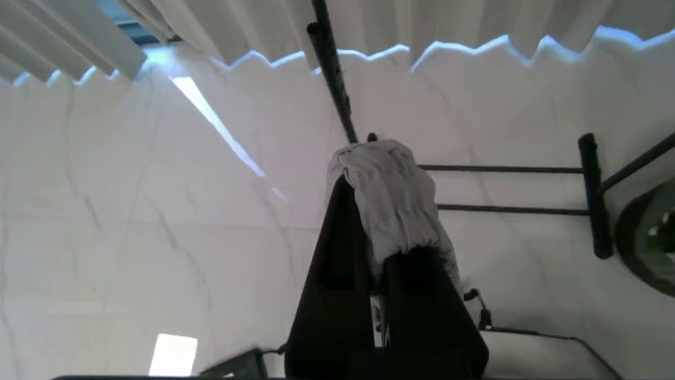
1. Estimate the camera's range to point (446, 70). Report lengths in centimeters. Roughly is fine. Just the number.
135
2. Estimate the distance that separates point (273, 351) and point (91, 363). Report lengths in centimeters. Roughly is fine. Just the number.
66
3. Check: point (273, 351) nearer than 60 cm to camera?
no
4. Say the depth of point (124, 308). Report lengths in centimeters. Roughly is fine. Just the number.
124
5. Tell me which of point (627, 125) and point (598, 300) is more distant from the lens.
point (627, 125)
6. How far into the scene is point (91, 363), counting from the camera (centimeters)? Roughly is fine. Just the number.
118
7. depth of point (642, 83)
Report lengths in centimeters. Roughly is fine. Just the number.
120
